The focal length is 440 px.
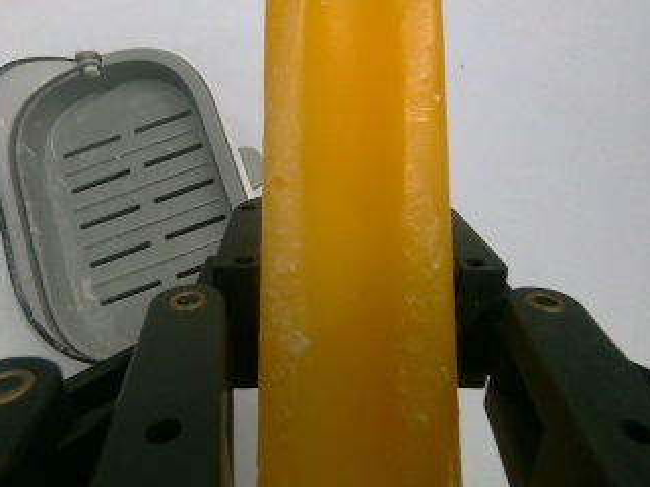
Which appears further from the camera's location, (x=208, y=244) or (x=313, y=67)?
(x=208, y=244)

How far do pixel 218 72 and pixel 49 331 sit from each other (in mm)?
158

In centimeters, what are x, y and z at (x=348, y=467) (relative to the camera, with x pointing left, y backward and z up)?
(-0.4, -6.9, -3.5)

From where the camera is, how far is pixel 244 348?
0.085m

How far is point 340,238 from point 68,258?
14.0 centimetres

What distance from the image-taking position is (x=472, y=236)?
9.4 cm

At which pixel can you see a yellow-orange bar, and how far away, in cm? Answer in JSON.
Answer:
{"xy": [354, 244], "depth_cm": 7.3}

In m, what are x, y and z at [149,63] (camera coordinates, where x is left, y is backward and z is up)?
(0.073, -0.179, 0.074)

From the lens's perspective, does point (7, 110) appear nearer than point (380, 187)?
No

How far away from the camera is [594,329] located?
0.230 feet

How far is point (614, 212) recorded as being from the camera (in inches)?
10.92

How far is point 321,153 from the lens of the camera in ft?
0.245

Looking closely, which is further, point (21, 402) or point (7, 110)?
point (7, 110)

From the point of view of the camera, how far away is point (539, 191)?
268mm

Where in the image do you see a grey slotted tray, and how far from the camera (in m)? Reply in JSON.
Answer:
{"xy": [112, 203], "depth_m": 0.175}

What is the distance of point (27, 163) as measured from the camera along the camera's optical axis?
0.170 m

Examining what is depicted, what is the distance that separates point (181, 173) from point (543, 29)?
281mm

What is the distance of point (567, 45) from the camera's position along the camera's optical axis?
314 millimetres
